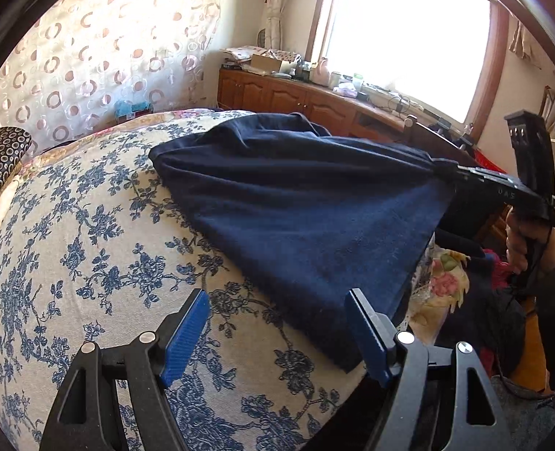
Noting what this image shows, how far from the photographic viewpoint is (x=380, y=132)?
3.412 ft

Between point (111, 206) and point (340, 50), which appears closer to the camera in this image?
point (111, 206)

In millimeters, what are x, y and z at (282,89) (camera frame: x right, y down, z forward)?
(33, -941, 1349)

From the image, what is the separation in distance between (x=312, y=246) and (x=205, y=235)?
0.087 m

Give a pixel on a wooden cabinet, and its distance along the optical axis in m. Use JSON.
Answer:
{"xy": [282, 97], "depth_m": 1.380}

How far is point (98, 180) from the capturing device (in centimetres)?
21.2

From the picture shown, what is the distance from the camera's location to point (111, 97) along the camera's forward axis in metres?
1.190

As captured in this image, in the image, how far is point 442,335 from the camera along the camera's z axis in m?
0.363

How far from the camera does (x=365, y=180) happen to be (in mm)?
213

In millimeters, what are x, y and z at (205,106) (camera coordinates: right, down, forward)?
(-666, -1119, 1824)

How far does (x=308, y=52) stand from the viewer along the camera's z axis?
1422mm

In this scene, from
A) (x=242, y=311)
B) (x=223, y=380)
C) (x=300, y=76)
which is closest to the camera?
(x=223, y=380)

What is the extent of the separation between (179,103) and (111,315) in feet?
6.659

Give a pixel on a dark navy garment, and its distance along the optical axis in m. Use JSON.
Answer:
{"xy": [300, 217], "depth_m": 0.187}

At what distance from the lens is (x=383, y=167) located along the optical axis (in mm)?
211

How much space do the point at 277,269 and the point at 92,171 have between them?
285 millimetres

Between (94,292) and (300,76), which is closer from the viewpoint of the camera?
(94,292)

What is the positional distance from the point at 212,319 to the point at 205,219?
0.086 metres

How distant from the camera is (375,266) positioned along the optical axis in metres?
0.154
